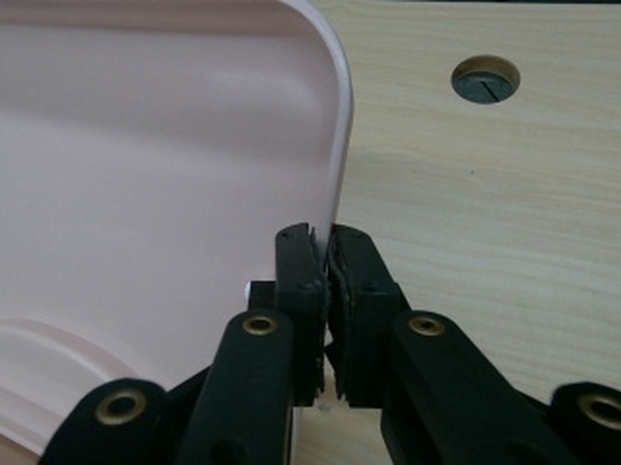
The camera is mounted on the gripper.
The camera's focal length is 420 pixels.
measured depth of the tabletop near (x=532, y=223) - 28.3 cm
the spot at (x=359, y=128) vs the spot at (x=548, y=237) closest - the spot at (x=548, y=237)
the spot at (x=453, y=359) camera distance - 6.4 cm
the spot at (x=480, y=190) compared to the spot at (x=503, y=334), nearer - the spot at (x=503, y=334)
